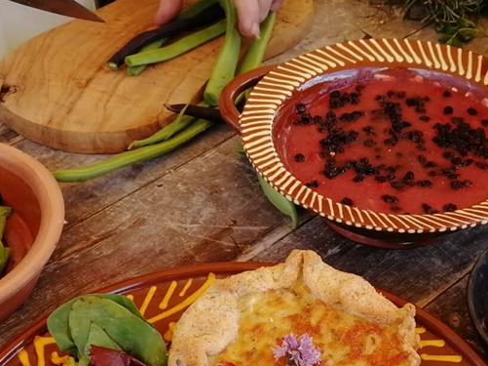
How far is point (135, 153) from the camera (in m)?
1.14
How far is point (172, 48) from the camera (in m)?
1.25
